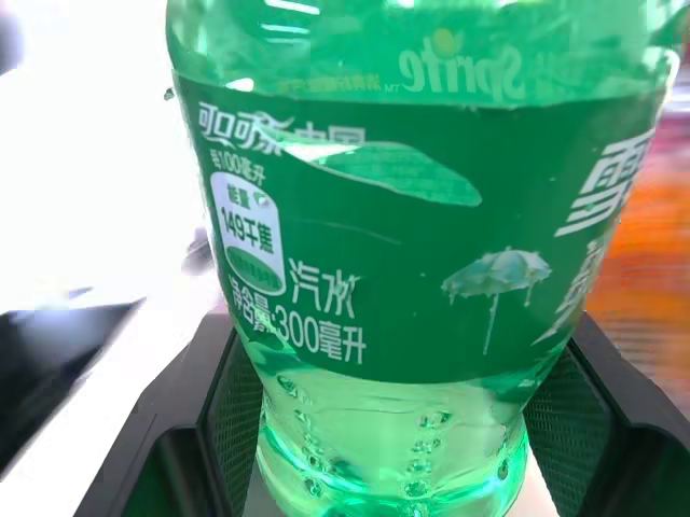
Tell me how far it is between the spot at pixel (567, 367) and the spot at pixel (344, 453). Use centimeters.
=> 3.9 cm.
Work out how far the spot at pixel (514, 469) is from the camera's viewpoint. Use centimeters.
=> 7.8 cm.
Find the distance between the spot at pixel (594, 345) and the camera. Use centimeters.
=> 6.9 cm.
Compute the depth of the spot at pixel (344, 453) in camera coordinates. Use centimeters.
=> 6.9 cm.
Tell me the distance between the camera and the spot at pixel (438, 475). Use centimeters.
=> 7.1 cm.
The spot at pixel (286, 462) — depth, in centimeters?
=> 7.8 cm.
Work out how far the spot at pixel (567, 367) is from the camera's viewpoint. Use centimeters.
=> 6.9 cm.
Checking: how far is the spot at pixel (198, 481) from my camera right now, in centimeters?
=> 6.3 cm.
